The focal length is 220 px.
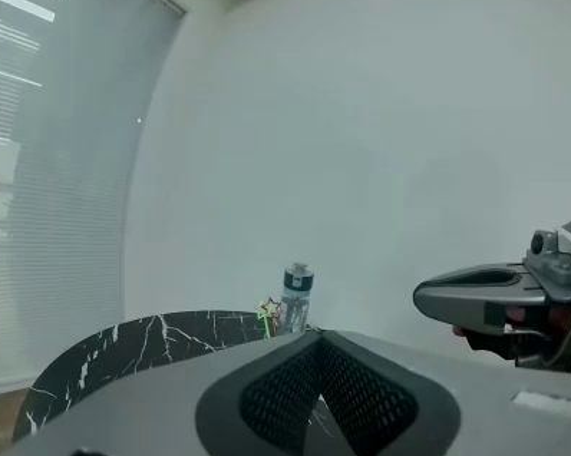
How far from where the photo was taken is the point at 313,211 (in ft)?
2.627

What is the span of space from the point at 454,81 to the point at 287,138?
0.693 m

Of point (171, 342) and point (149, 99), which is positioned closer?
point (171, 342)

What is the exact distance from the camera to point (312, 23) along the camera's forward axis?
852mm

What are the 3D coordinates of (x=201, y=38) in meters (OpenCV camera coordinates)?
(-0.635, -1.303, 1.198)

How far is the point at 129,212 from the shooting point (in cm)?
117.8

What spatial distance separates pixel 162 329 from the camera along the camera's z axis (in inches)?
22.59

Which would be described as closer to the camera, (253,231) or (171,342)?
(171,342)

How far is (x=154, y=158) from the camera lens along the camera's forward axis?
1216mm

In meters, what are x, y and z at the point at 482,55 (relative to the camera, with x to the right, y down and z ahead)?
(0.722, -0.669, 0.476)

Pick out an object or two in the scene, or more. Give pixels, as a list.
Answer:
- stick (267, 316)

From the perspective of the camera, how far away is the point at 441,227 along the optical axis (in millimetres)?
585

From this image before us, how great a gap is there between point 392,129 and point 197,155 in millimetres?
951

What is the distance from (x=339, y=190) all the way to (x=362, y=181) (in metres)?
0.089

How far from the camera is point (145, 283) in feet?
4.051

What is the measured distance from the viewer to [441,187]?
0.586 m

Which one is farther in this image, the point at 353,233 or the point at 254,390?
the point at 353,233

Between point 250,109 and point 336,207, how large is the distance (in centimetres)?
64.6
